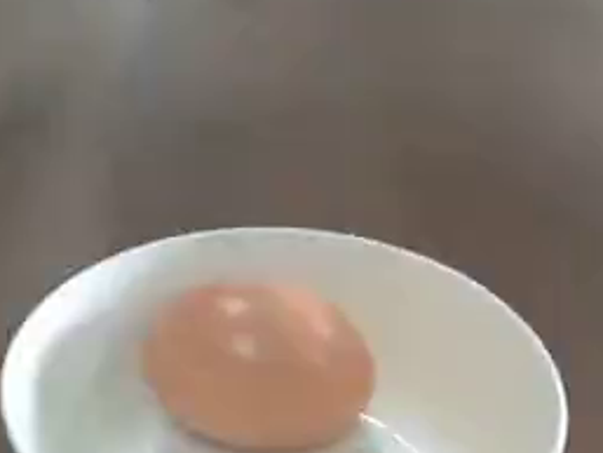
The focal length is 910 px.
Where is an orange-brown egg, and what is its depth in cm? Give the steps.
Pixel: (259, 369)
Opposite edges: (144, 368), (374, 368)
Span in the image = 374 - 144 = 230 px
Physical span: about 5.4 cm
Depth = focal length * physical span / span in the image = 910 * 5.4 / 230 = 21.4 cm
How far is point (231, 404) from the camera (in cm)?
21.0
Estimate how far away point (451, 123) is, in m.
0.436
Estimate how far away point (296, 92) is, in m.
0.446
